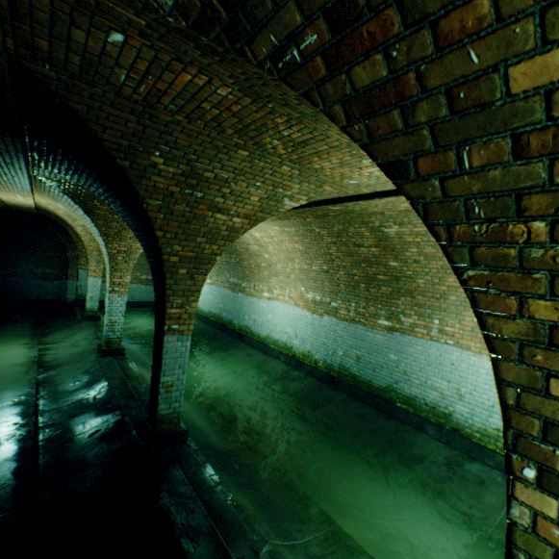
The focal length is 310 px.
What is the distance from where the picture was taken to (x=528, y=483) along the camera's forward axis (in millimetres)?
1176

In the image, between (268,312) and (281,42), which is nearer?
(281,42)

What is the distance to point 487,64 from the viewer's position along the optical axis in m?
0.84

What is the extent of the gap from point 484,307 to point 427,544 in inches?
190

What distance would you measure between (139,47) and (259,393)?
322 inches

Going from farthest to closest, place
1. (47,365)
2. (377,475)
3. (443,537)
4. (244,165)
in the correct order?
(47,365) > (377,475) > (443,537) > (244,165)

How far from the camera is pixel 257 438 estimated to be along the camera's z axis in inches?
253

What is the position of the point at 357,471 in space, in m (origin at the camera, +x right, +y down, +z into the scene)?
(1.43, 3.52, 5.64)

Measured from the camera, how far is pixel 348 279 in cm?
813

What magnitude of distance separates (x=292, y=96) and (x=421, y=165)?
52.0 inches

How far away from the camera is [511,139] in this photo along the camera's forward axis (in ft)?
2.97

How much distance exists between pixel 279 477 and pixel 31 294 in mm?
16728

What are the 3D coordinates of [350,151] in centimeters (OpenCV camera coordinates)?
(75, -135, 322)

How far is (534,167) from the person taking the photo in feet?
2.97

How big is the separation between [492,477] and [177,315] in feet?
19.5

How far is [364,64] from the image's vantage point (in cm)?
106

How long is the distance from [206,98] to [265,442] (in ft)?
20.1

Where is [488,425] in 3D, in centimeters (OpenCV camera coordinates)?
(382, 267, 559)

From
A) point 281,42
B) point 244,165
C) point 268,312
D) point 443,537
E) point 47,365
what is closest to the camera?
point 281,42

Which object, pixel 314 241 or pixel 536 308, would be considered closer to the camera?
pixel 536 308

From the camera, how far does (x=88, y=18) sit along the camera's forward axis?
1.77m

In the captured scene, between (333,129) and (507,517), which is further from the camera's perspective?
(333,129)

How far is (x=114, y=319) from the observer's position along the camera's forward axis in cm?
897
